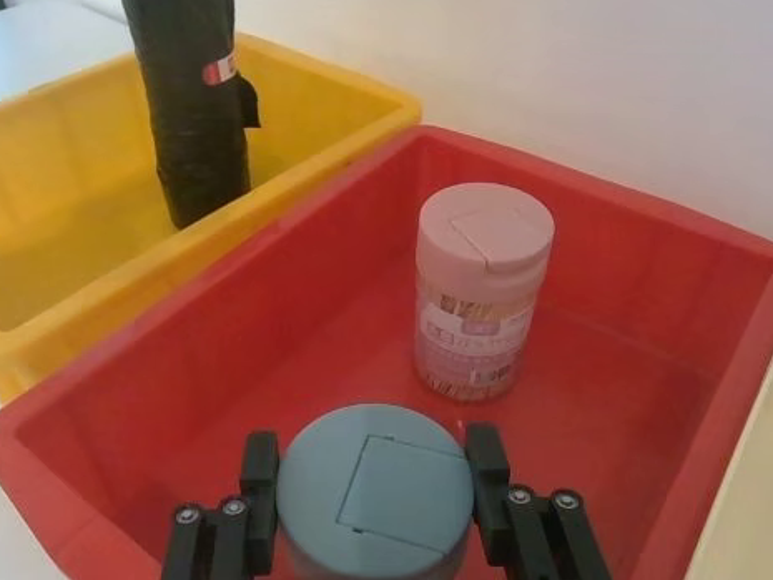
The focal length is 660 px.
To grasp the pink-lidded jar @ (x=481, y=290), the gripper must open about 4.6 cm.
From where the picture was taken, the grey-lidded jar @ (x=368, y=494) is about 16.1 cm away.
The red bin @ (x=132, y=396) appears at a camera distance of 22.6 cm.
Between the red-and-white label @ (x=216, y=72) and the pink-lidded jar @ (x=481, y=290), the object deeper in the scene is the red-and-white label.
